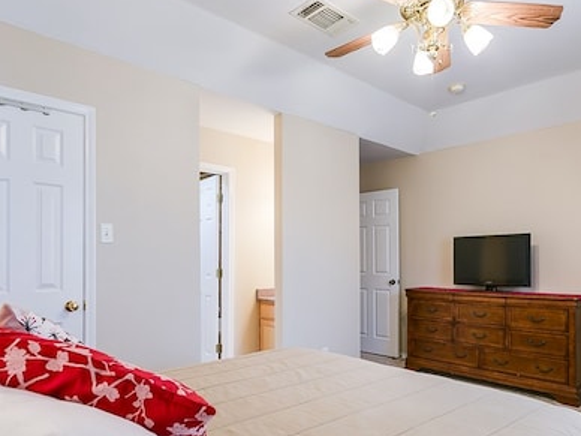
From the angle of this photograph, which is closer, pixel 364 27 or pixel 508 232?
pixel 364 27

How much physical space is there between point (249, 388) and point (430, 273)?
12.2ft

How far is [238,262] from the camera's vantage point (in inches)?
182

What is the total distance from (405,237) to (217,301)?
7.76 ft

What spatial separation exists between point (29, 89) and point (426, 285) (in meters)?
4.14

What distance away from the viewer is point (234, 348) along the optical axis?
4.47 metres

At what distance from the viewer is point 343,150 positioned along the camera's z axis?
4.29 meters

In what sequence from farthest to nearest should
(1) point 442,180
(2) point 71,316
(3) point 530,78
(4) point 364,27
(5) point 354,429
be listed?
(1) point 442,180 > (3) point 530,78 > (4) point 364,27 > (2) point 71,316 > (5) point 354,429

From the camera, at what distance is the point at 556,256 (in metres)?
3.91

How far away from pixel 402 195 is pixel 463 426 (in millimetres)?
4281

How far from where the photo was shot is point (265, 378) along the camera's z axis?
5.85ft

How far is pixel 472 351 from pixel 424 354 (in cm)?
54

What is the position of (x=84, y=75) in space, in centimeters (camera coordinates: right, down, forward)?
(-123, -85, 279)

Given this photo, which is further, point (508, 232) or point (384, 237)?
point (384, 237)

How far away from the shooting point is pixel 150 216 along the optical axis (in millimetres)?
2989

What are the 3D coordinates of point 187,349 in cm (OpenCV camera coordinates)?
(-73, 96, 308)

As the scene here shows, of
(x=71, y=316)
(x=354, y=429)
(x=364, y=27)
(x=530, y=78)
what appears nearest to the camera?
(x=354, y=429)

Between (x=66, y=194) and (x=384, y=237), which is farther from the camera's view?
(x=384, y=237)

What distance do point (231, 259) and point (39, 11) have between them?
265 centimetres

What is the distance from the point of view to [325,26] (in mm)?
3250

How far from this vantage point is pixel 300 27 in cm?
331

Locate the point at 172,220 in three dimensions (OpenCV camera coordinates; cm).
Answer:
(-81, 3, 309)

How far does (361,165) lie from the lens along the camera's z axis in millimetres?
5854
